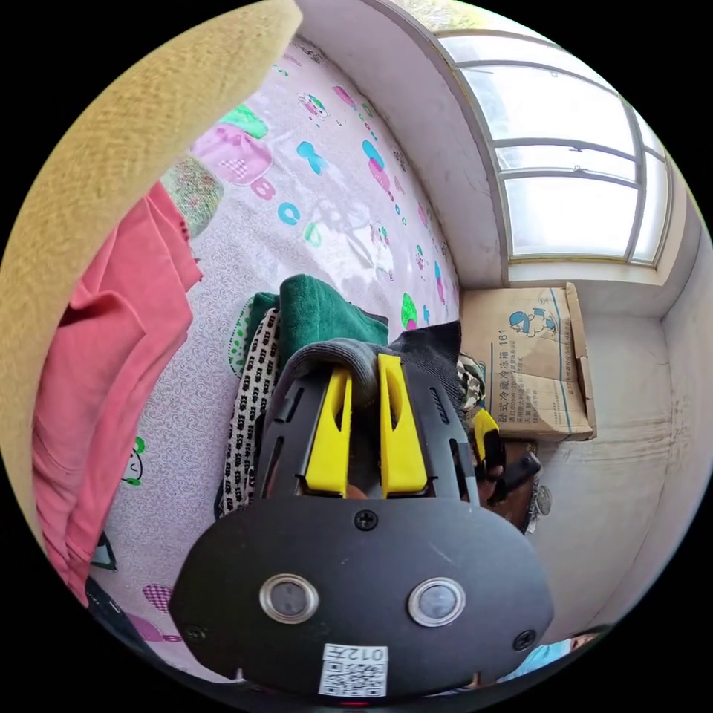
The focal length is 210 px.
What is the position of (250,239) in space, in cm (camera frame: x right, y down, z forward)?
(-16.8, -19.2, 26.6)

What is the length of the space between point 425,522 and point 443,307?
51.55 inches

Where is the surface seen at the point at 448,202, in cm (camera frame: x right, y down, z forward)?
(62.2, -111.2, 111.2)

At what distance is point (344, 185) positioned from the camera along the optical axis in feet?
1.511

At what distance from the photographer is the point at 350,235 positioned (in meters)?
0.476

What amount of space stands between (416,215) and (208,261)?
106.8 cm

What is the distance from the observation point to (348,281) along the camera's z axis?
18.40 inches

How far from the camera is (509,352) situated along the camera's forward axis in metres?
1.307

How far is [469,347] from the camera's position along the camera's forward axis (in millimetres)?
1484

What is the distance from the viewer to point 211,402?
0.717 ft

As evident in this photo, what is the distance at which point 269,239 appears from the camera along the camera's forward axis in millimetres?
294

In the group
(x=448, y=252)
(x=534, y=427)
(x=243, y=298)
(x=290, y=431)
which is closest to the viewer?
(x=290, y=431)

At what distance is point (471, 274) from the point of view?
1634mm

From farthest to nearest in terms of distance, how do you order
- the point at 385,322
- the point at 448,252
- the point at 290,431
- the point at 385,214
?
the point at 448,252
the point at 385,214
the point at 385,322
the point at 290,431

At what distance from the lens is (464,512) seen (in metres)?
0.046

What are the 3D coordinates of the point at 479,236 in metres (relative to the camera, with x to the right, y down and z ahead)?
(0.922, -0.970, 1.271)

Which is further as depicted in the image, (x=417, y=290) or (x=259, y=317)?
(x=417, y=290)

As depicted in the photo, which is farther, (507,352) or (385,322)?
(507,352)

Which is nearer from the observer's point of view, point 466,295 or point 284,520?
point 284,520

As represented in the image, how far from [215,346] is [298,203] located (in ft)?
1.082

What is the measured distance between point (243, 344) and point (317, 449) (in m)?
0.243

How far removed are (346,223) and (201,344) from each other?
17.69 inches

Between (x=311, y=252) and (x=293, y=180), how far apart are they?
0.580 ft
